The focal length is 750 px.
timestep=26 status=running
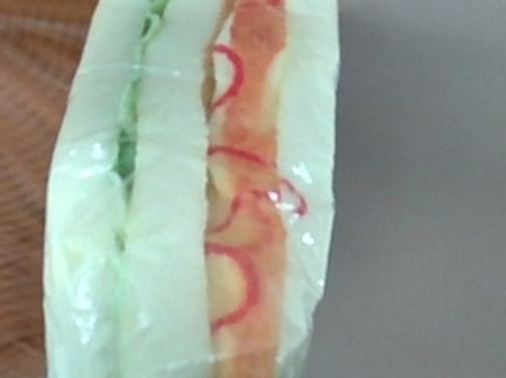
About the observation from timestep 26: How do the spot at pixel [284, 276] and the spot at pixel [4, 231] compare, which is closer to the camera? the spot at pixel [284, 276]
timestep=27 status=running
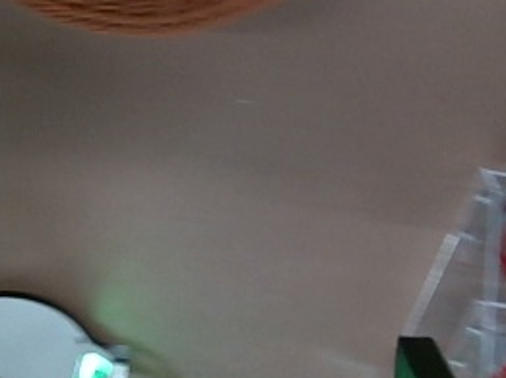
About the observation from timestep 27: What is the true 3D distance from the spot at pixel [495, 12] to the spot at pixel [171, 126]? 10.1 in
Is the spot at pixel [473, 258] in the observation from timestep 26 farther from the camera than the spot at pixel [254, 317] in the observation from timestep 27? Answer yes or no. no
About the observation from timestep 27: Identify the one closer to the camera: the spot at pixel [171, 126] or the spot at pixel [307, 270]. the spot at pixel [171, 126]
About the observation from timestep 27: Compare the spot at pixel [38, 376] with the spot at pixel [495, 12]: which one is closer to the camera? the spot at pixel [495, 12]
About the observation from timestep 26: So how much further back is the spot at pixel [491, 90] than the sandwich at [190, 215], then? 6.9 in
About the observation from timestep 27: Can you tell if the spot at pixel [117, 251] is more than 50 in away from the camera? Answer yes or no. no
